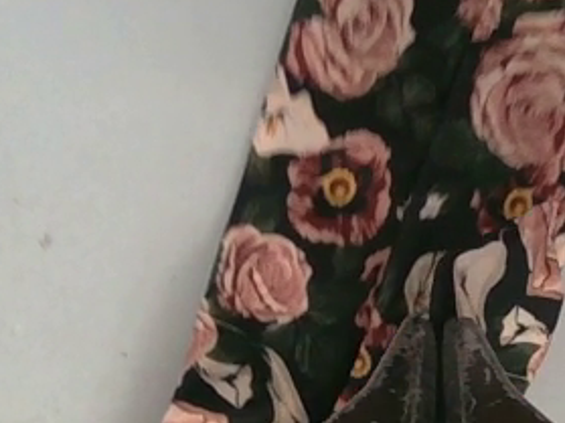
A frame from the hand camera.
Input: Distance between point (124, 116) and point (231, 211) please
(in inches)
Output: 1 in
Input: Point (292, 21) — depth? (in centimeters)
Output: 18 cm
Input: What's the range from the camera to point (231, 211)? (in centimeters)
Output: 19 cm
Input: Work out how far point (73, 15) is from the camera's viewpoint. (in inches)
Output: 7 in
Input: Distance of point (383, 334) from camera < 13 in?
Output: yes
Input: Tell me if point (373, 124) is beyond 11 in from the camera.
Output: no
